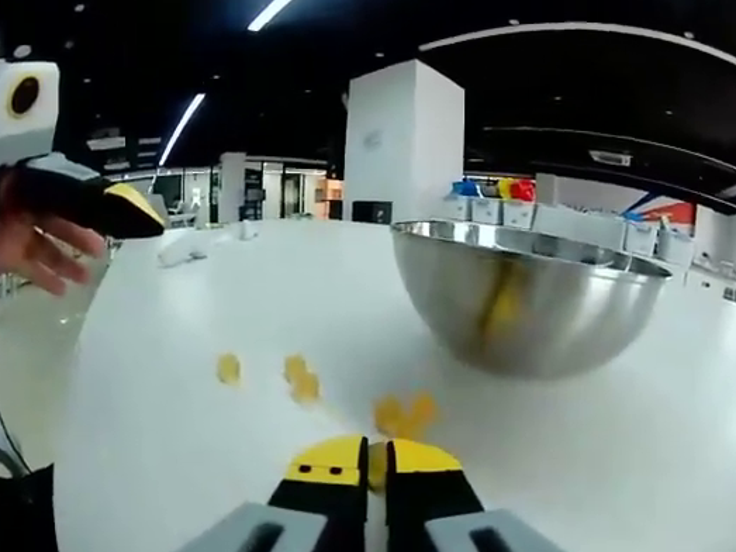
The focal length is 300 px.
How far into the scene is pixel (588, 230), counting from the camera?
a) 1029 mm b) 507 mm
a) 1029 mm

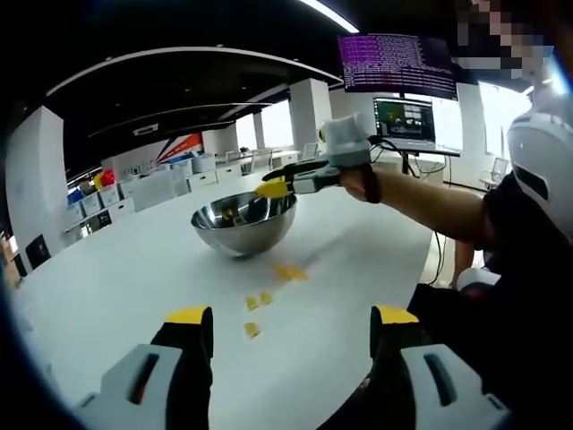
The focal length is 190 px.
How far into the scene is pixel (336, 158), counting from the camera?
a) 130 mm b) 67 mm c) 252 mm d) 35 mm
c) 252 mm

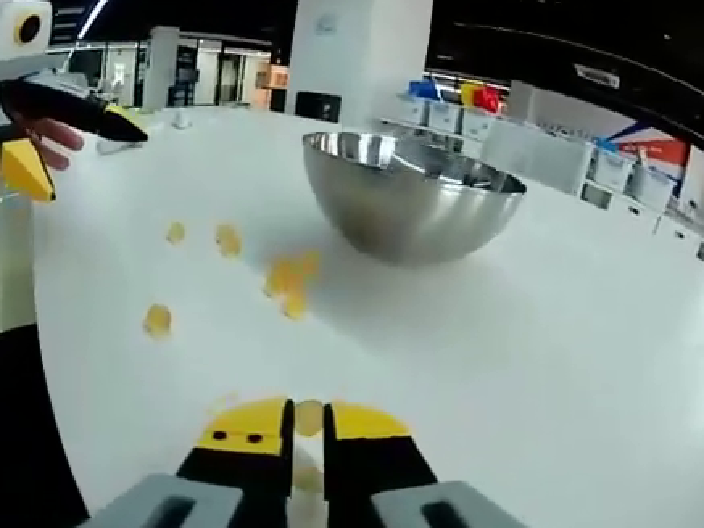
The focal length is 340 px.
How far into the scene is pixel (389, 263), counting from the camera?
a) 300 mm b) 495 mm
a) 300 mm

